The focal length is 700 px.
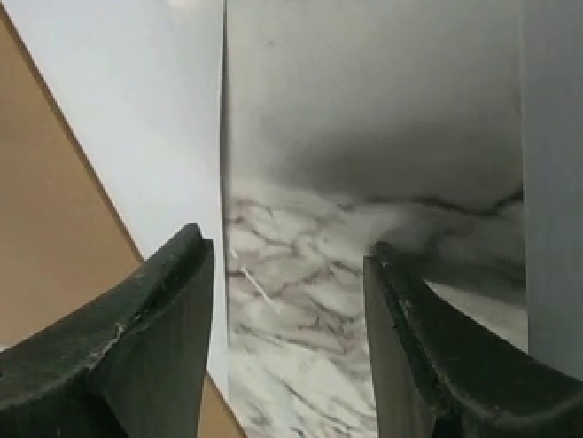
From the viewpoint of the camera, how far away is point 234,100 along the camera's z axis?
0.470 feet

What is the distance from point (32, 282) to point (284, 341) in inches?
7.01

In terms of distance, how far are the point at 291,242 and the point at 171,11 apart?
2.46 inches

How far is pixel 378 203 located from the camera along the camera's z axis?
13.8cm

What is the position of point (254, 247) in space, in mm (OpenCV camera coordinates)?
(-10, 7, 183)

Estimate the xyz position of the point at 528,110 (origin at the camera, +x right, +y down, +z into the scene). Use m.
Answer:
(0.034, -0.015, 0.097)

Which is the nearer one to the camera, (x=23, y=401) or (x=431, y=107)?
(x=23, y=401)

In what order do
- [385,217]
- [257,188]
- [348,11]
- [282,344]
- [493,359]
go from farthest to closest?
1. [282,344]
2. [257,188]
3. [385,217]
4. [348,11]
5. [493,359]

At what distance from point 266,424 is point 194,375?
14.7cm

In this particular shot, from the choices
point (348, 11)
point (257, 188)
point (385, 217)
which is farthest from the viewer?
point (257, 188)

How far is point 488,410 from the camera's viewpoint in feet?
0.202

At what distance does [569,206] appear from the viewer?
0.103 metres

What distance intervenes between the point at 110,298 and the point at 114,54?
7.1 centimetres

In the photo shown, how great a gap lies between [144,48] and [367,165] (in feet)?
0.185

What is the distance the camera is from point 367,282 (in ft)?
0.447

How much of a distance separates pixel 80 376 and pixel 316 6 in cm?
6.7

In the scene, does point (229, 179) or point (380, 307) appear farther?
point (229, 179)

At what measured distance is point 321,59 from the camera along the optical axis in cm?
12.0

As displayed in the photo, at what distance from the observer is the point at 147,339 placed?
0.332 ft

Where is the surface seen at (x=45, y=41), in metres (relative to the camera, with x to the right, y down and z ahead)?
(-0.062, -0.045, 0.174)

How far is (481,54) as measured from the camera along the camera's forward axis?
0.325 ft

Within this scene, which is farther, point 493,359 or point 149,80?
point 149,80

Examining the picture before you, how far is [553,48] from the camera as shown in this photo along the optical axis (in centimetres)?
8.9
